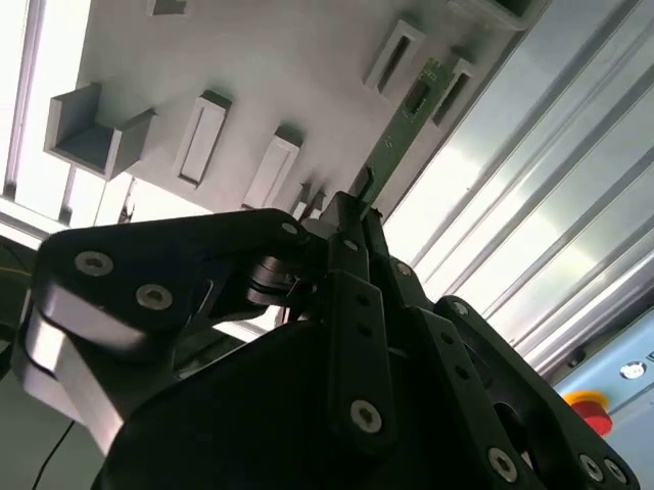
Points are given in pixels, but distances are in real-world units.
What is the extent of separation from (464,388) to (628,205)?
26.0 centimetres

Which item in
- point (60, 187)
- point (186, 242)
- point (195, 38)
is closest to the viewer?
point (186, 242)

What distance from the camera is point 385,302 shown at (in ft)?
0.387

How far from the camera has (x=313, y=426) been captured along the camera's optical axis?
0.067 meters

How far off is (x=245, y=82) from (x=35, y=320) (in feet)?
0.624

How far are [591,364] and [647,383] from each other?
4.4cm

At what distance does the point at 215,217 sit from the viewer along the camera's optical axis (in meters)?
0.104

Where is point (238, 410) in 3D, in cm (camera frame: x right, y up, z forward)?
(-1.4, -2.7, 6.5)

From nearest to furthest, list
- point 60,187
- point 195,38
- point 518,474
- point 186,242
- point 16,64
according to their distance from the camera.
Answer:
point 518,474
point 186,242
point 195,38
point 16,64
point 60,187

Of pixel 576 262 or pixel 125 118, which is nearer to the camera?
pixel 125 118

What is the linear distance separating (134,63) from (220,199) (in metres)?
0.093

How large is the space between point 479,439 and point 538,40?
22.6cm

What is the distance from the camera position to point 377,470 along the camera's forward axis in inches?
2.47

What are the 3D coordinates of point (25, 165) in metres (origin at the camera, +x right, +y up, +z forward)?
(-0.207, 0.052, 0.276)

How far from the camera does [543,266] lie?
29.5 centimetres

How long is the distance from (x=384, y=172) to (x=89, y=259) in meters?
0.113

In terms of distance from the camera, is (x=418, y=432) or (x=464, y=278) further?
(x=464, y=278)

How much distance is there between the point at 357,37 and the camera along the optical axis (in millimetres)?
216

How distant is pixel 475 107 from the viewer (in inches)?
9.40

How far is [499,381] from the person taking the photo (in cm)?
10.4

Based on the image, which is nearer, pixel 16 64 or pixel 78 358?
pixel 78 358

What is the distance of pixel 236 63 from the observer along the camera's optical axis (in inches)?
8.88

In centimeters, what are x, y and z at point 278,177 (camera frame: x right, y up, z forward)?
(-2.9, 4.0, 25.0)
